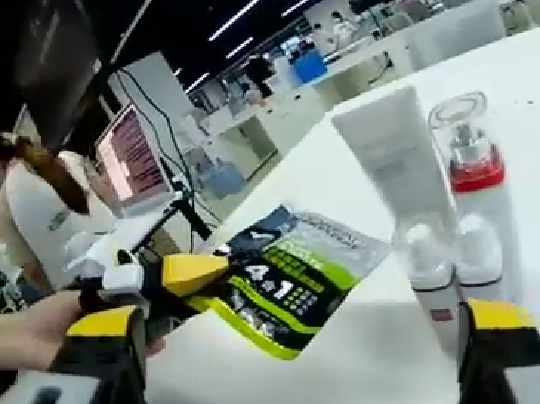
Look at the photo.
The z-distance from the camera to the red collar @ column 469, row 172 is 16 cm.
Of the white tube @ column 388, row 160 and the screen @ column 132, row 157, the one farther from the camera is the screen.
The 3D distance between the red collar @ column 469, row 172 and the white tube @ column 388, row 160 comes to 6 cm.
